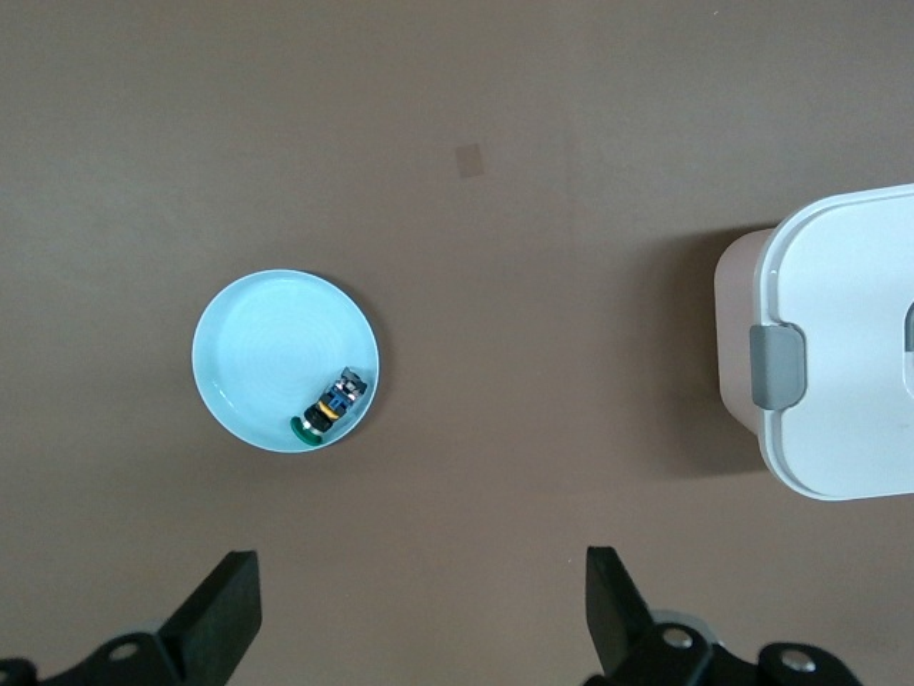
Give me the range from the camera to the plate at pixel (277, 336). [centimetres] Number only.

55.9

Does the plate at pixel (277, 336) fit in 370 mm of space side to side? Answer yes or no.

Yes.

